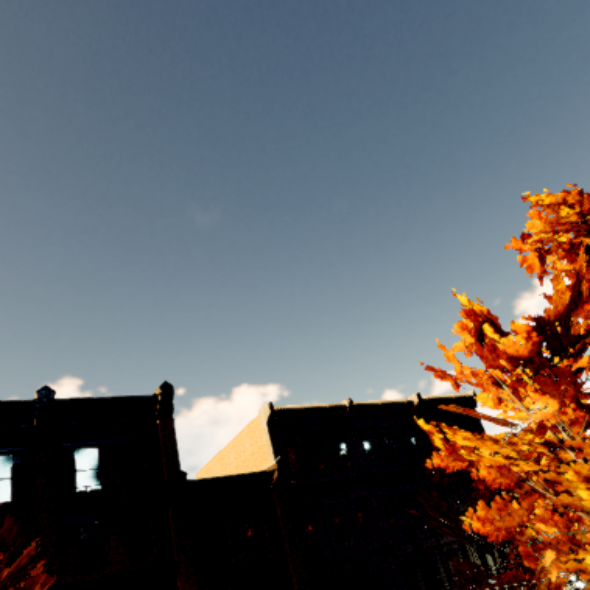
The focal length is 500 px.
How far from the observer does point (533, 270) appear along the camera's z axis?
21.9 m

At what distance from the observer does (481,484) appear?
962 cm

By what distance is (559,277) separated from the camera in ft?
34.0

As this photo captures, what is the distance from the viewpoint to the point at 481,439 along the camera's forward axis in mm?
10183

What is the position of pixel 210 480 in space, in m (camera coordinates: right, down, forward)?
(-3.68, 8.21, 21.13)

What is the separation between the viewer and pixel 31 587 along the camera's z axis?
1356 cm

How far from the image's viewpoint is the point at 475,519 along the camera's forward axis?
8.64 meters

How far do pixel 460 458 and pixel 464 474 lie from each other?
1556cm

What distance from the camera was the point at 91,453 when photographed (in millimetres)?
20178

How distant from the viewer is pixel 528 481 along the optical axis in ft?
30.3

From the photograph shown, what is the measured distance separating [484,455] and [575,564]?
222 cm

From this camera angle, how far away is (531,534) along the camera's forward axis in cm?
811

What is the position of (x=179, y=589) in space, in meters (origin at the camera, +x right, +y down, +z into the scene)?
(-4.50, 11.58, 18.54)

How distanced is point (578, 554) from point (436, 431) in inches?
631

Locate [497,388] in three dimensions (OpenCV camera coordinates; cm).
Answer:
(410, 196, 1008)

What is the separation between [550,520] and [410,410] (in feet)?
74.0
